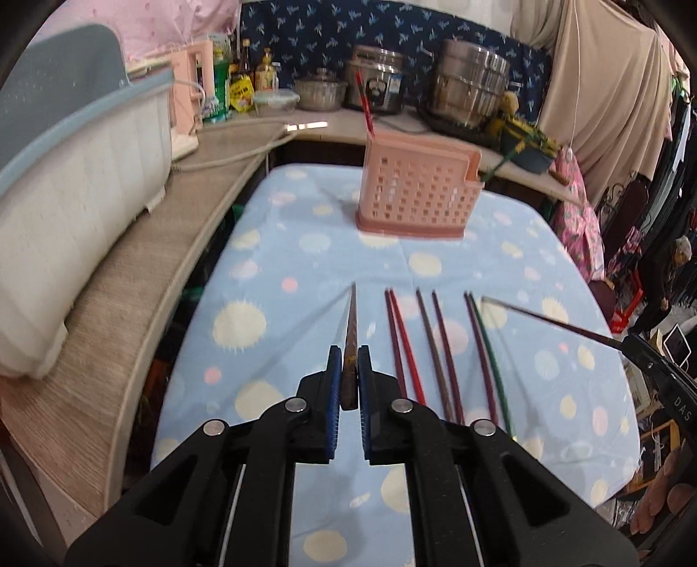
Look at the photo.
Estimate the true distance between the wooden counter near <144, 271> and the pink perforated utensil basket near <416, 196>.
35.8 centimeters
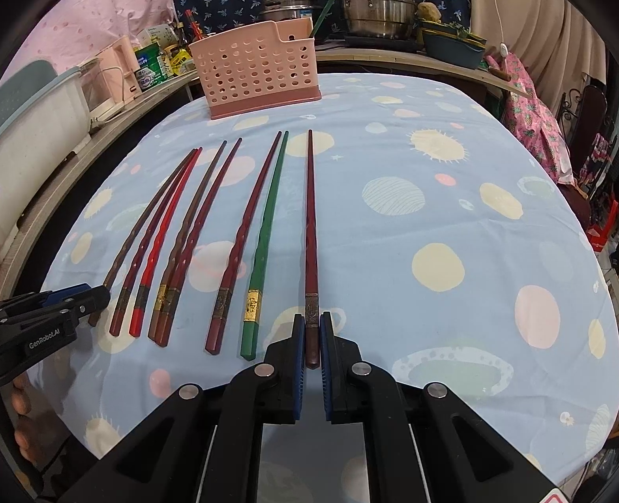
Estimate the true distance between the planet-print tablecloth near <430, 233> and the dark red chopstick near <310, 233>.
8.1 centimeters
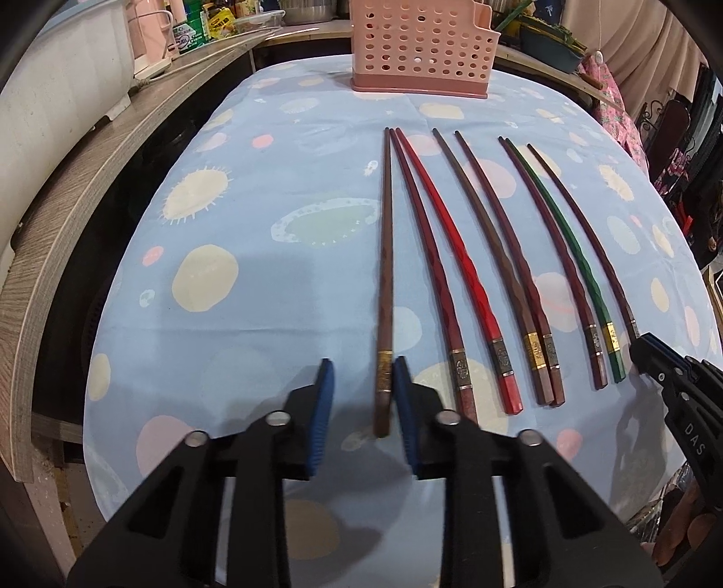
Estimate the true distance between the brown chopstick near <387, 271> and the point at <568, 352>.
11.8 centimeters
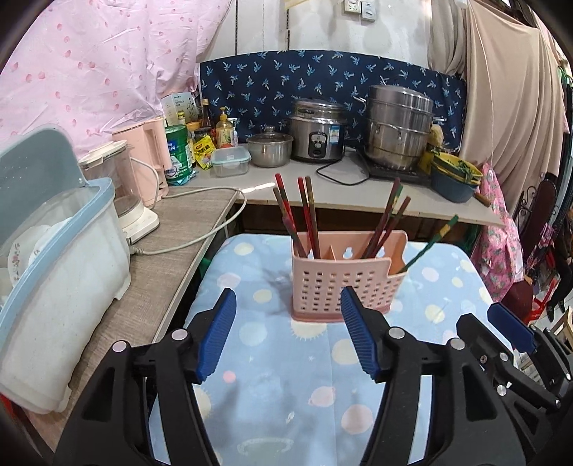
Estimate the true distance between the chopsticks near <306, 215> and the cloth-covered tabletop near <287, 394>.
26.5 centimeters
